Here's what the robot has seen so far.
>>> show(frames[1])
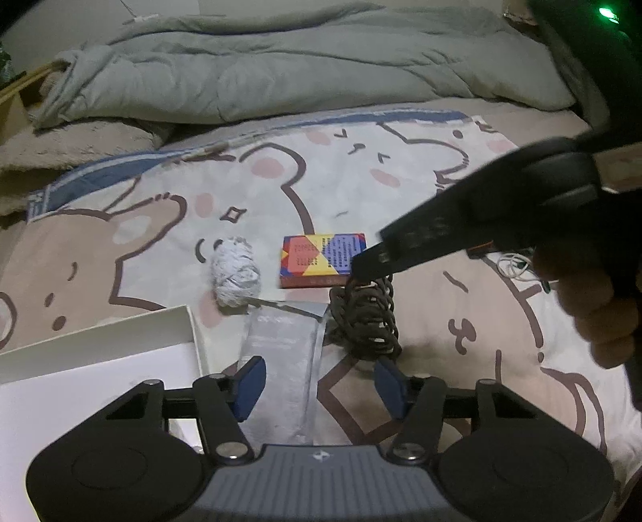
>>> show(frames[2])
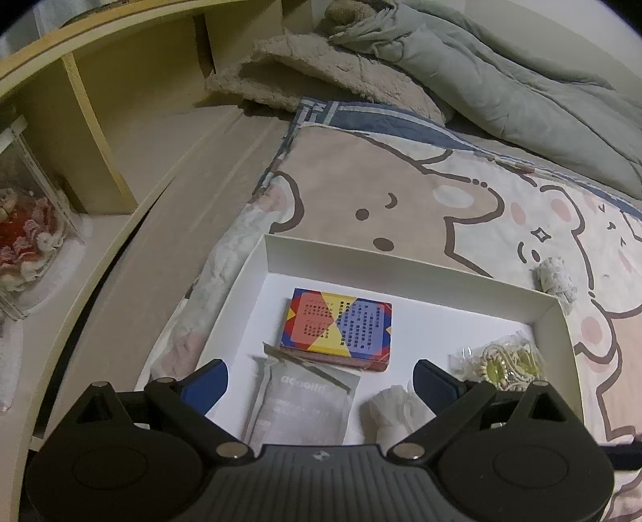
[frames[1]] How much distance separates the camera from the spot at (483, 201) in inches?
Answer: 3.4
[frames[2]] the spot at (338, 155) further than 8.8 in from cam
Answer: yep
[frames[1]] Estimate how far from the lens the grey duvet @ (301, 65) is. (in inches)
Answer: 21.0
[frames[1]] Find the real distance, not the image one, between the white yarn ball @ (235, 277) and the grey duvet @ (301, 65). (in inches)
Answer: 22.4
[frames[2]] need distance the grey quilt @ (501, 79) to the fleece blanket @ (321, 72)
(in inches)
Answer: 17.6
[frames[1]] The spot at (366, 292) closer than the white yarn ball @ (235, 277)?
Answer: yep
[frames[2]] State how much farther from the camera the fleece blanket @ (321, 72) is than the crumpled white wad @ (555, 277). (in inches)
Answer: 6.2
